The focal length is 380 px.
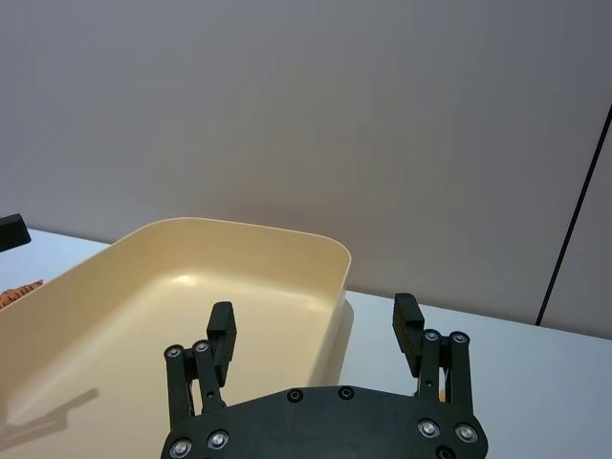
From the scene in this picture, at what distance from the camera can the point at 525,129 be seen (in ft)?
1.180

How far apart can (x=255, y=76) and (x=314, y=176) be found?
0.124 meters

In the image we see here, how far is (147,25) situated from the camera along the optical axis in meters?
0.412

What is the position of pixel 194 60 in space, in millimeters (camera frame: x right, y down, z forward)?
(-125, -187, 414)

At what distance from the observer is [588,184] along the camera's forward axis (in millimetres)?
364

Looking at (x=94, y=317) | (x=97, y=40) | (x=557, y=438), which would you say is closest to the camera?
(x=557, y=438)

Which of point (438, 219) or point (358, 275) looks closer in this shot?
point (438, 219)

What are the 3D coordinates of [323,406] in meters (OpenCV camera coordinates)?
(0.005, 0.052, 0.110)

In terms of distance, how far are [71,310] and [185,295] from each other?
4.67 inches

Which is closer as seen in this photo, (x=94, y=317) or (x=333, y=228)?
(x=94, y=317)

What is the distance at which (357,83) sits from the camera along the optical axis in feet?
1.246

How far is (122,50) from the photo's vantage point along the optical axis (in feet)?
1.414

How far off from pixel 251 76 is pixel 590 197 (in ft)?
1.203

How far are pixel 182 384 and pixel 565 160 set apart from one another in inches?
15.42

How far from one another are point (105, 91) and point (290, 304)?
1.129 ft

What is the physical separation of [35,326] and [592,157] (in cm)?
53.3

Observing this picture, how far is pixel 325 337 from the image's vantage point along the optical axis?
284 mm

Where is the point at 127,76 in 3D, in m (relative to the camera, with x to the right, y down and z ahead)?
(-0.214, -0.182, 0.442)

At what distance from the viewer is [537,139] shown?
0.360 meters

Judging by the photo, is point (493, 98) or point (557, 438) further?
point (493, 98)

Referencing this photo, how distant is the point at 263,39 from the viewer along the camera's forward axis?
0.386 meters

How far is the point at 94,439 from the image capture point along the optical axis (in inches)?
11.38

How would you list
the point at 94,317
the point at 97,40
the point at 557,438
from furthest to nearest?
the point at 97,40 → the point at 94,317 → the point at 557,438
